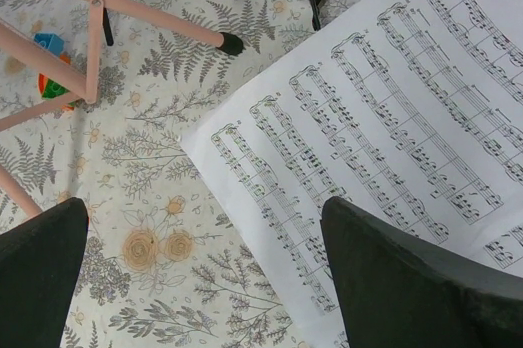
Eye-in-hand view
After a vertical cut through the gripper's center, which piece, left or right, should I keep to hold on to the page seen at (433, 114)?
Right.
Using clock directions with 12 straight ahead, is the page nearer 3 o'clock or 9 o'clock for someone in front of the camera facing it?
9 o'clock.
